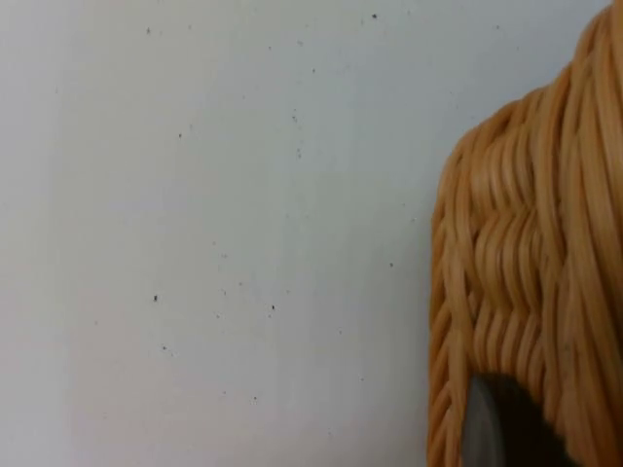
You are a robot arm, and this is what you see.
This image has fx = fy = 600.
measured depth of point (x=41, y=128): 148 mm
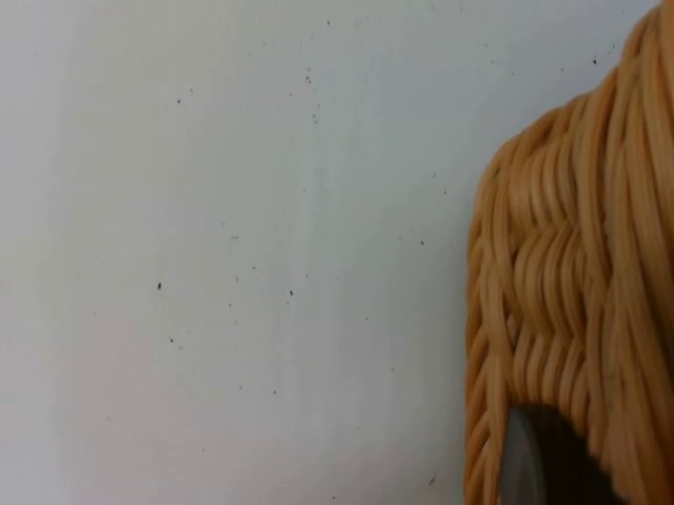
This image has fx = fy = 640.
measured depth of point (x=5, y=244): 143 mm
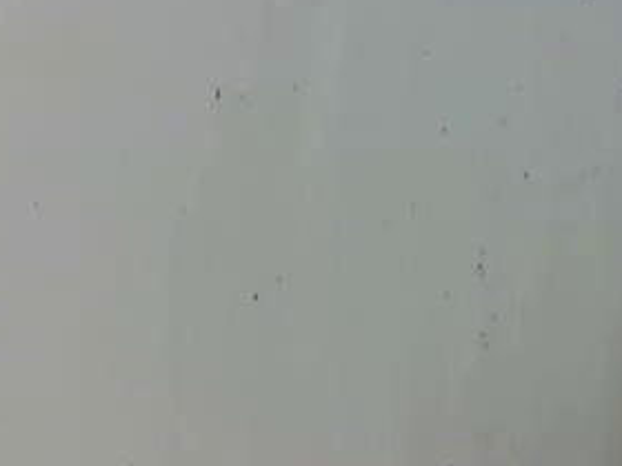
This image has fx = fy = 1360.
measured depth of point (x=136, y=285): 179 mm
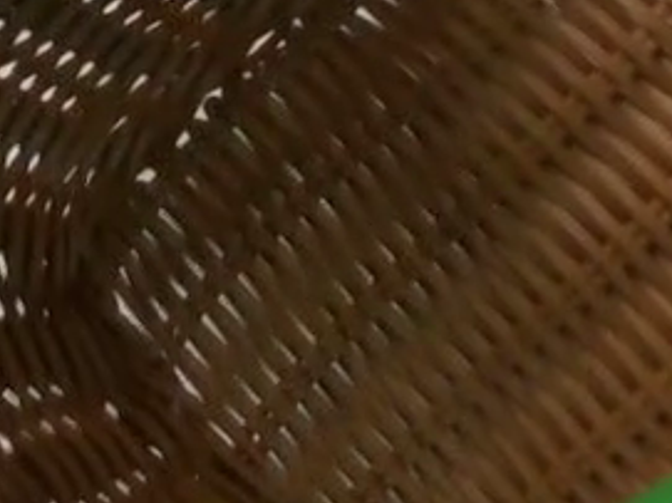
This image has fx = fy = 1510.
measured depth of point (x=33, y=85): 315 mm
